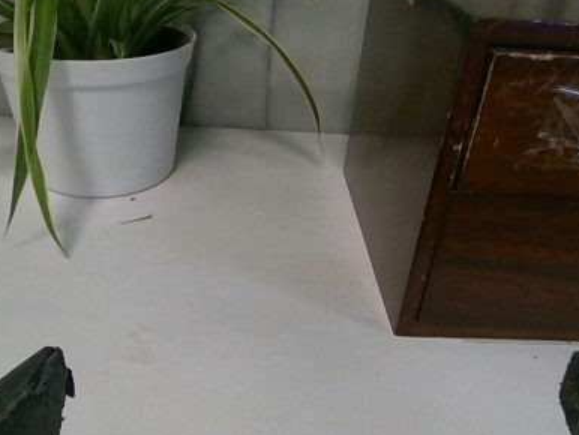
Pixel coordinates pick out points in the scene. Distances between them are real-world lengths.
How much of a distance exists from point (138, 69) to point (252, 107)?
22.8cm

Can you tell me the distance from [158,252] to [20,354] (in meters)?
0.146

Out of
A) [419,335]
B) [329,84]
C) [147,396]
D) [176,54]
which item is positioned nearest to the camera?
[147,396]

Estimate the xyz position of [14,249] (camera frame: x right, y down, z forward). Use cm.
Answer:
(-22.2, 2.6, 46.8)

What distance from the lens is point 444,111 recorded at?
33.9 cm

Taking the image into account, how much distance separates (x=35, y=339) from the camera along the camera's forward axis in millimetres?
381

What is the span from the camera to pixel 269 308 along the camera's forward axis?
1.420 feet

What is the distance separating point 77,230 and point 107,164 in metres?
0.068

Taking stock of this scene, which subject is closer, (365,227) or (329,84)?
(365,227)

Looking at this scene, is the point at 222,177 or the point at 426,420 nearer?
the point at 426,420

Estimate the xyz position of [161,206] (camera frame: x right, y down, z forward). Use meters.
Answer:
(-0.119, -0.010, 0.552)

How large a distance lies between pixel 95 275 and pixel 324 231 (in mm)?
203

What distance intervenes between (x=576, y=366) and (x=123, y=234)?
446 millimetres

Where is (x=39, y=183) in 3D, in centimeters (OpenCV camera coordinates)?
(-18.0, -2.4, 42.4)

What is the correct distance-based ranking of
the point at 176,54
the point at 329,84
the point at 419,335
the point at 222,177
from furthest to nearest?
the point at 329,84, the point at 222,177, the point at 176,54, the point at 419,335

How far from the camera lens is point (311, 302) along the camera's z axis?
1.452 ft

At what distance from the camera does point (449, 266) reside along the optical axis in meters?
0.379

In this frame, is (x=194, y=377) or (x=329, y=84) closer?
(x=194, y=377)

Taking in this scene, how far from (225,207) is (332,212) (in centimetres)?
10.0

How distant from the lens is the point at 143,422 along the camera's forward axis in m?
0.330

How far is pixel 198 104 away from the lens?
697 millimetres

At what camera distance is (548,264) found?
0.381 meters

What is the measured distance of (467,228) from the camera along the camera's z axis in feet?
1.194
